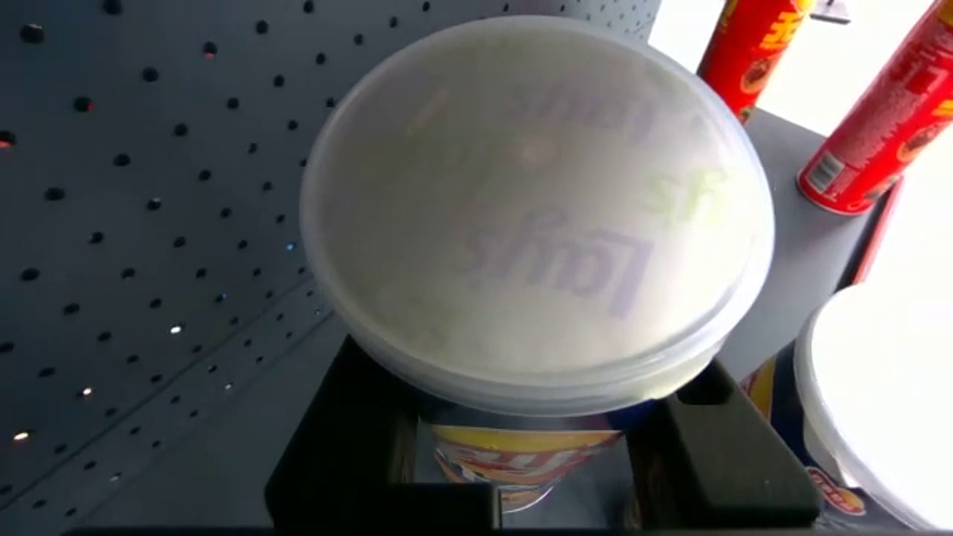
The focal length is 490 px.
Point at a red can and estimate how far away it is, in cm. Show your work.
Pixel: (760, 23)
Opposite edges: (716, 25), (778, 61)
Size in the image = sqrt((778 - 716)^2 + (61 - 25)^2) = 72 px
Real size ≈ 6.2 cm
Depth = focal length * real size / size in the image = 490 * 6.2 / 72 = 42.2 cm
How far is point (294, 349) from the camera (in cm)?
34.3
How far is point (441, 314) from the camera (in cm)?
6.3
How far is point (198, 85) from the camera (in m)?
0.207
